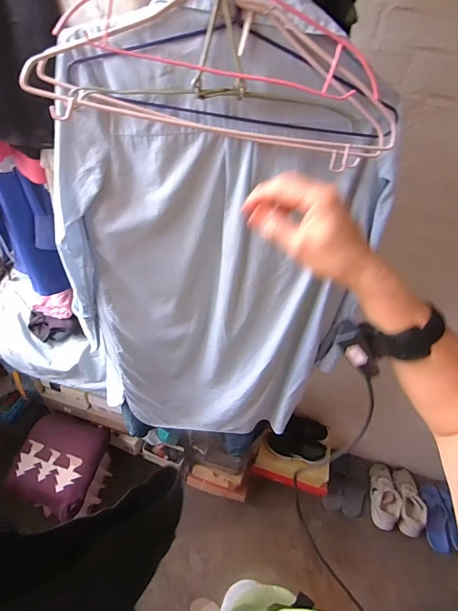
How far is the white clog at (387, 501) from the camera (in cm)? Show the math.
Edges: (384, 464), (387, 531)
True size ≈ 28.6 cm
Size in the image = √((387 − 384)² + (531 − 464)²) = 67 px
Focal length ≈ 340 px
Depth = focal length × true size / size in the image = 340 × 28.6 / 67 = 145.1 cm
